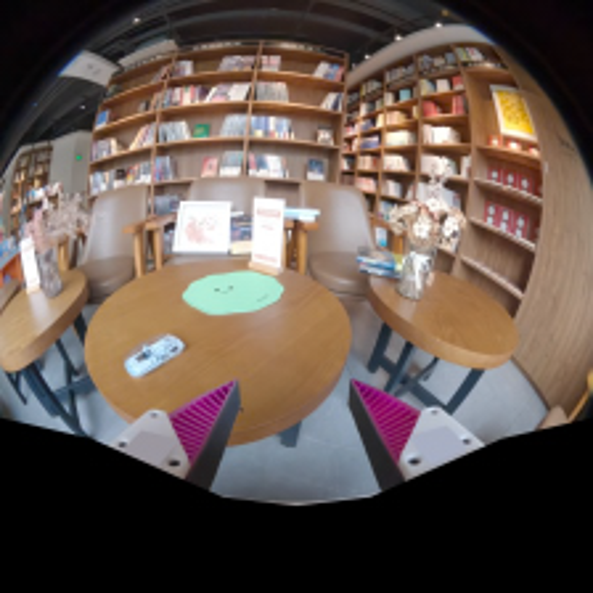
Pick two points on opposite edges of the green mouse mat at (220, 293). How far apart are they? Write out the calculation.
True span: about 24.6 cm
Endpoints: (183, 298), (281, 287)
Apparent span = sqrt((281 - 183)^2 + (298 - 287)^2) = 99 px
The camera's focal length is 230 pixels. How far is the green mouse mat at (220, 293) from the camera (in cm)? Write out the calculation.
Depth = focal length * true span / apparent span = 230 * 24.6 / 99 = 57.2 cm
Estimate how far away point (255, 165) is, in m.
1.826
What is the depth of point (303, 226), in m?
0.937
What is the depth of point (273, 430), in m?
0.269
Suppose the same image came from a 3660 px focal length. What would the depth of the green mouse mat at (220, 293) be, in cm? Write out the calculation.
Depth = focal length * true span / apparent span = 3660 * 24.6 / 99 = 909.5 cm
